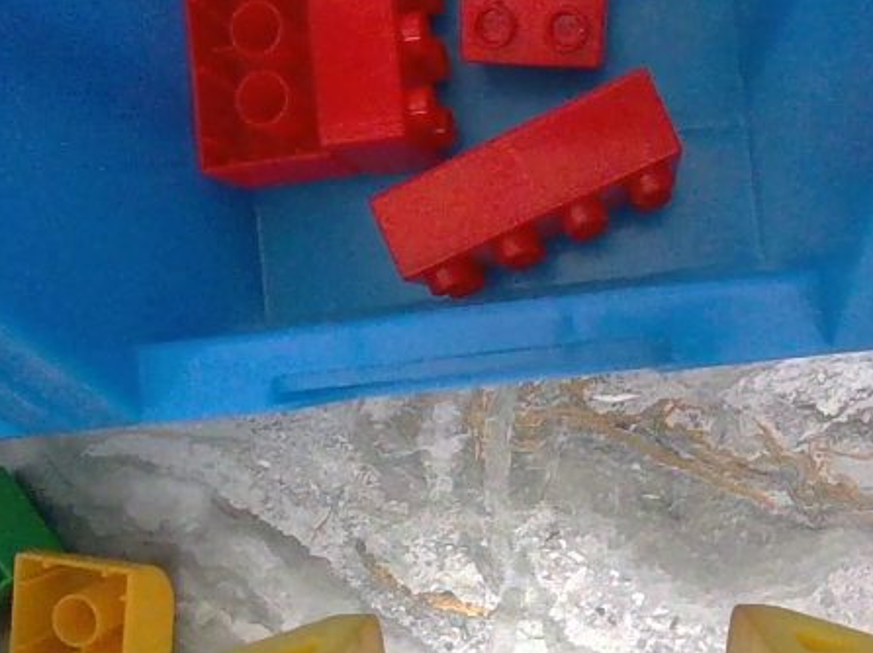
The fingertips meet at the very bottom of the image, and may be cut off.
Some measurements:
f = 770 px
(1) Moving forward 6 inches along where it's aimed, does the hand stay short of the small red plastic studded brick at (552, 176)? Return JSON.
Solution: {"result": false}
(2) What is the forward (approach-axis) distance from the jaw tips to the blue bin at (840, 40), in inches? No need to be exact. Return JSON.
Solution: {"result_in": 2}
(3) how far should the hand go to the side and up or down to be in front of the blue bin
Give it in inches. No need to be exact. Return JSON. Count right and up as positive.
Solution: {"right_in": 2, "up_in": 3}
